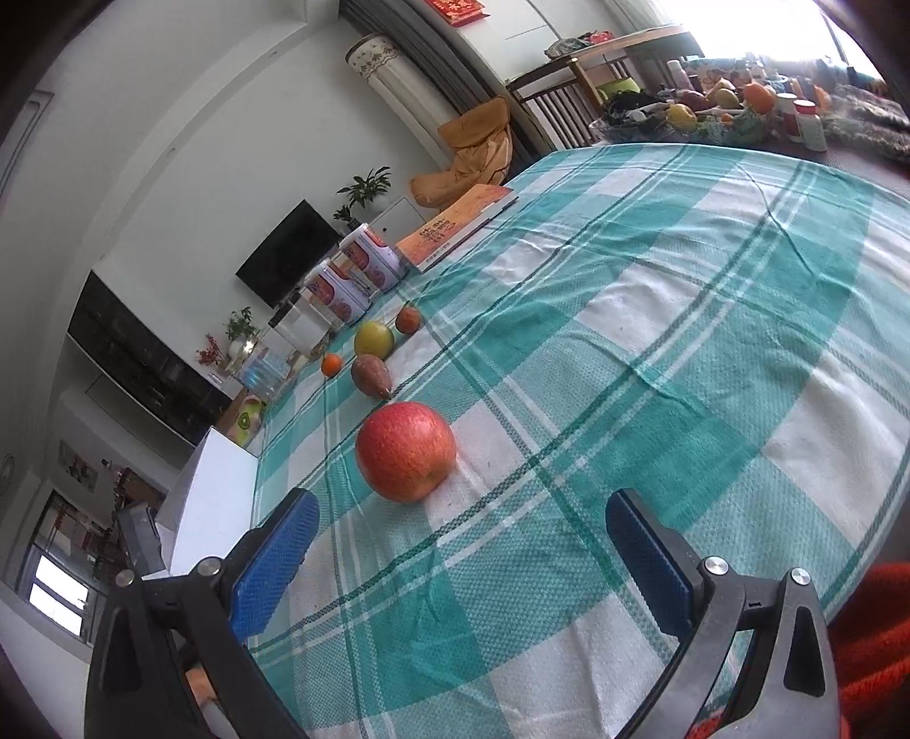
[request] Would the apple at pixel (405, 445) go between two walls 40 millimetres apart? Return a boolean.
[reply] false
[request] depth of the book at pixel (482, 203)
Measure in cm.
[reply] 53
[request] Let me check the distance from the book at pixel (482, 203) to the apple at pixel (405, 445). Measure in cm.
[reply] 47
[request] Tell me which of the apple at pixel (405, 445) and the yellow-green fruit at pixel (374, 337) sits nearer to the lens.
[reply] apple
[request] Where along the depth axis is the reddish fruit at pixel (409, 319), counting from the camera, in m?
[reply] 0.41
